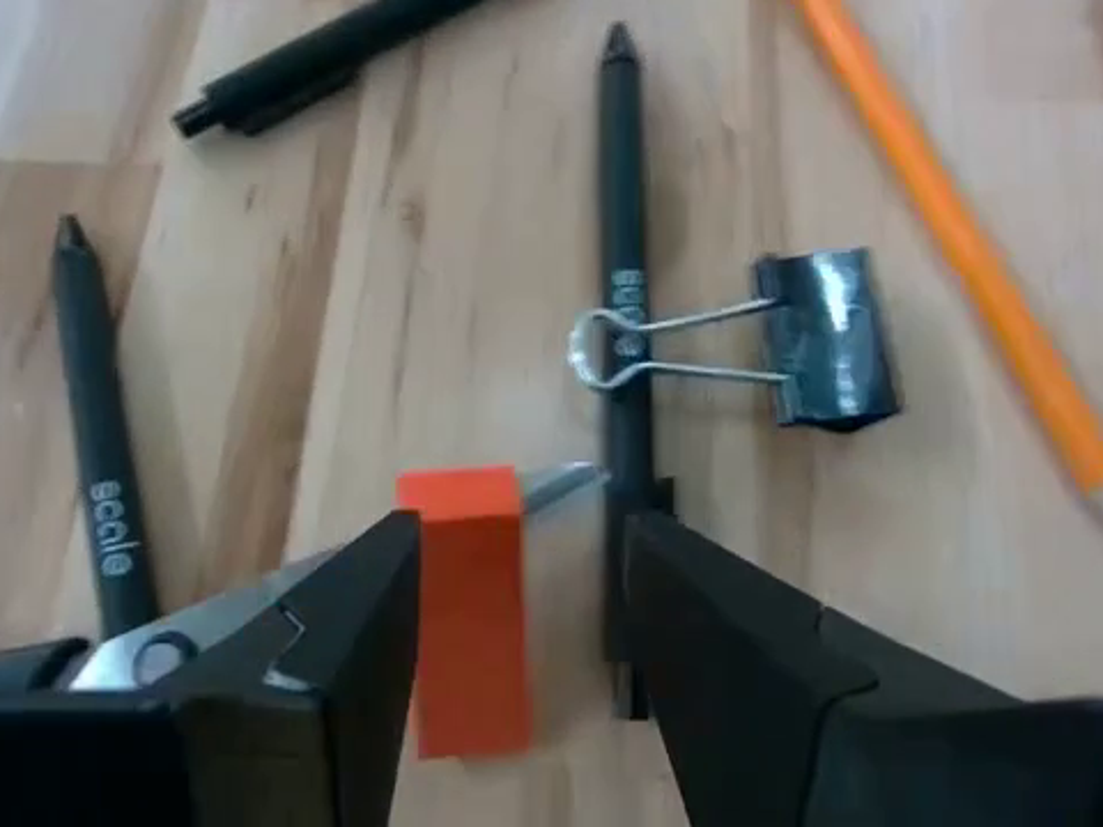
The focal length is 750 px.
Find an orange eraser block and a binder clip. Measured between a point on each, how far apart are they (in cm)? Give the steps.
Orange eraser block: at (472, 685), depth ≈ 11.8 cm
Binder clip: at (828, 366), depth ≈ 13.4 cm
Offset across the image ≈ 8.3 cm
Depth offset = 13.4 - 11.8 = 1.6 cm
Total distance = sqrt(offset across the image^2 + depth offset^2) = sqrt(8.3^2 + 1.6^2) = 8.5 cm
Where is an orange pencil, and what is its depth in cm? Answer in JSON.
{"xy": [1090, 451], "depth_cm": 13.5}
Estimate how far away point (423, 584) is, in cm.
11.2
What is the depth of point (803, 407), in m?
0.13
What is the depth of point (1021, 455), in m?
0.14
